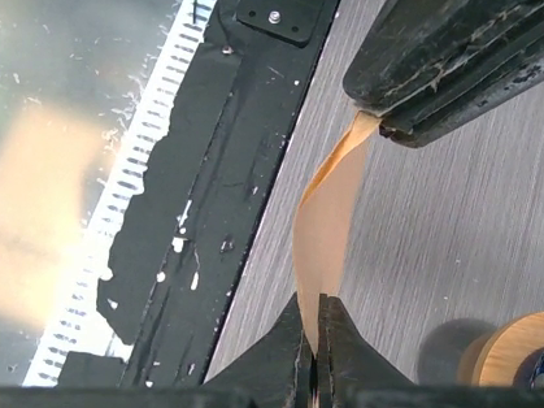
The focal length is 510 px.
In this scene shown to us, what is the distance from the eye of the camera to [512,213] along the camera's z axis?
442 mm

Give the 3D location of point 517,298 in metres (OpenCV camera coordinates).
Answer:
(0.217, 0.083, 0.425)

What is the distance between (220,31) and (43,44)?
0.150 meters

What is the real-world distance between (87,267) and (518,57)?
397 mm

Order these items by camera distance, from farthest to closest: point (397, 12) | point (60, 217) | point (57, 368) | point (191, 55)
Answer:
point (191, 55), point (60, 217), point (57, 368), point (397, 12)

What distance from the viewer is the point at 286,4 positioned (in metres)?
0.477

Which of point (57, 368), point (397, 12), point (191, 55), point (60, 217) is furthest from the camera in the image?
point (191, 55)

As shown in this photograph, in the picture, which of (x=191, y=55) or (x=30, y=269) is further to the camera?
(x=191, y=55)

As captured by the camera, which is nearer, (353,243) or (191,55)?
(353,243)

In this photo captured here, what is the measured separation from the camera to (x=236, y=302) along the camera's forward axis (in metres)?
0.421

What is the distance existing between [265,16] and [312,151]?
131 millimetres

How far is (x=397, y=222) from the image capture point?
0.438 m

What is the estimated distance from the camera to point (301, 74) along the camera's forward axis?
18.37 inches

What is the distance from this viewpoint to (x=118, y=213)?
1.424 ft

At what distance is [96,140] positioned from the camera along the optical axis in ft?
1.468

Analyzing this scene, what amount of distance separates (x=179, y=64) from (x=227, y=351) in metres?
0.250

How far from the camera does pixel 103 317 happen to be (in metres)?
0.415

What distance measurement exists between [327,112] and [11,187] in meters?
0.272

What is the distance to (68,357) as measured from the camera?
1.336ft

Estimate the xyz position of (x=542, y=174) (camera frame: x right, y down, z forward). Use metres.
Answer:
(0.250, -0.028, 0.451)

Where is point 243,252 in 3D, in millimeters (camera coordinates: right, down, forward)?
(-23, 41, 430)

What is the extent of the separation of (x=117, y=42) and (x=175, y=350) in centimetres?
26.9

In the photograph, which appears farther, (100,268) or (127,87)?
(127,87)
